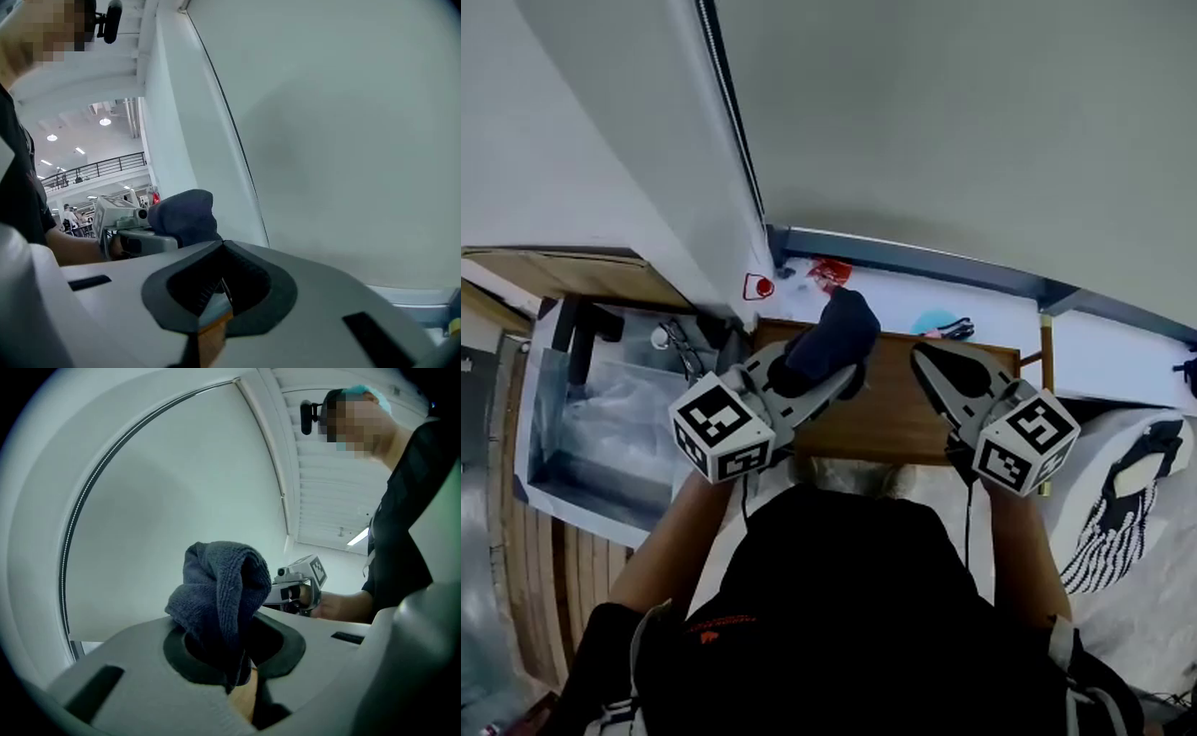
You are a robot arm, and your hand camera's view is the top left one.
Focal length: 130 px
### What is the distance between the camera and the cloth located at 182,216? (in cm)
about 15.5 centimetres

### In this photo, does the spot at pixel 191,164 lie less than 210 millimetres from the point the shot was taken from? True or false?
false

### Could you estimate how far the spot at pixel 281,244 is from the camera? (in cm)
about 48.8 centimetres

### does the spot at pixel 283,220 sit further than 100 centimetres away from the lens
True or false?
false

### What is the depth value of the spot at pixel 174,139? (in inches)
about 21.4 inches

